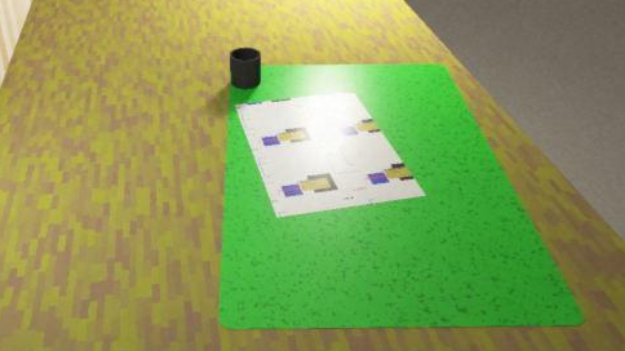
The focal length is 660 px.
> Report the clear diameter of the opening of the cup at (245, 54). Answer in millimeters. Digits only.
48
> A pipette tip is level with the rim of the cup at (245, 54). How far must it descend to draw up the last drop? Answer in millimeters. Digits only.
53
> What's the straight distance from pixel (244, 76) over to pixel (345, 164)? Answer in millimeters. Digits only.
272
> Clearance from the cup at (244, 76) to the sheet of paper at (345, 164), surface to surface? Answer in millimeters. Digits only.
48
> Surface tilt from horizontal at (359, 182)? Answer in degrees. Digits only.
0
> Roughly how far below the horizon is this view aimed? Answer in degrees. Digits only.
37
